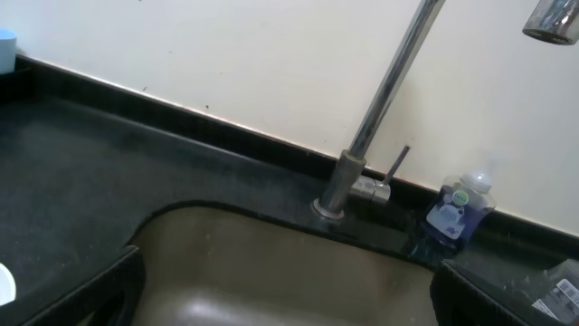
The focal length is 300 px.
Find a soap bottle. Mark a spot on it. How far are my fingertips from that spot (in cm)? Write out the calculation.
Where the fingertips would meet: pixel (289, 271), depth ≈ 9.7 cm
Soap bottle: pixel (463, 204), depth ≈ 43.7 cm
Ahead = object depth − fingertip depth = 43.7 − 9.7 = 34.0 cm
Right of the fingertips ≈ 26.0 cm
Down from the fingertips ≈ 2.2 cm
Distance = √(ahead² + right² + down²) = √(34.0² + 26.0² + 2.2²) = 42.9 cm
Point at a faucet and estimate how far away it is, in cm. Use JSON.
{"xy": [552, 26], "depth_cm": 21.7}
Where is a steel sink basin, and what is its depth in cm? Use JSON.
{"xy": [242, 272], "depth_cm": 40.5}
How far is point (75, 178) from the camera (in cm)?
32.5
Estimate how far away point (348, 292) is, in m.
0.426
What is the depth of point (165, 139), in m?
0.451
